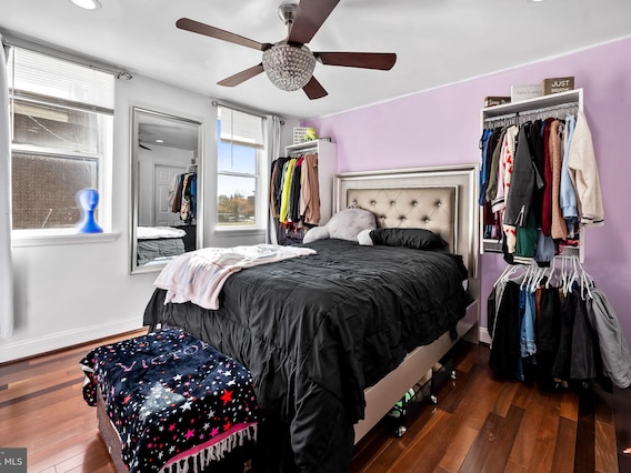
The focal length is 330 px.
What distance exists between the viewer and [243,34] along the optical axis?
222 cm

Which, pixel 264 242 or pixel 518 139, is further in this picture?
pixel 264 242

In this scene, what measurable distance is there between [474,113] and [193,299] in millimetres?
2753

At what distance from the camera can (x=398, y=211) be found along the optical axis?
322 cm

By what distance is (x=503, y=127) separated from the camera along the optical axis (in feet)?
7.84

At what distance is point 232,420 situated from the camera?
1254 millimetres

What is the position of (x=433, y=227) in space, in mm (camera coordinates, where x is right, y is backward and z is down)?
(1064, -2977, -85)

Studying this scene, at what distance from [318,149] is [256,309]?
8.80 ft

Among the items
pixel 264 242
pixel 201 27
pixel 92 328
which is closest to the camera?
pixel 201 27

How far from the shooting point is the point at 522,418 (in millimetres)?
1799

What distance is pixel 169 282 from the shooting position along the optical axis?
191 centimetres

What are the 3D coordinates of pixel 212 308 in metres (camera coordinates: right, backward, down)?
(-0.51, -1.59, 0.35)

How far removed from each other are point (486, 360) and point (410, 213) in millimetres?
1371

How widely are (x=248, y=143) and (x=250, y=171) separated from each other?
0.33 m

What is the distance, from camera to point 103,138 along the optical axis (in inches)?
109

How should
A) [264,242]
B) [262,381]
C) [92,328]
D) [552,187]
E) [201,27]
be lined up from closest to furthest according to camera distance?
1. [262,381]
2. [201,27]
3. [552,187]
4. [92,328]
5. [264,242]

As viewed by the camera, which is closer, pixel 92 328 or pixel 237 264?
pixel 237 264

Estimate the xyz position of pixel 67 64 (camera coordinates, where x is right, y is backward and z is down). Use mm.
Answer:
(-1934, -2473, -1335)

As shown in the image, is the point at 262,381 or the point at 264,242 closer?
the point at 262,381

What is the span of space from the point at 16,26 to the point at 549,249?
3776 millimetres

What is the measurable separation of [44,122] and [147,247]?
1.24 metres

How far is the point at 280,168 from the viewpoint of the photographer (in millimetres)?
3904

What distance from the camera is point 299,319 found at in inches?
49.7
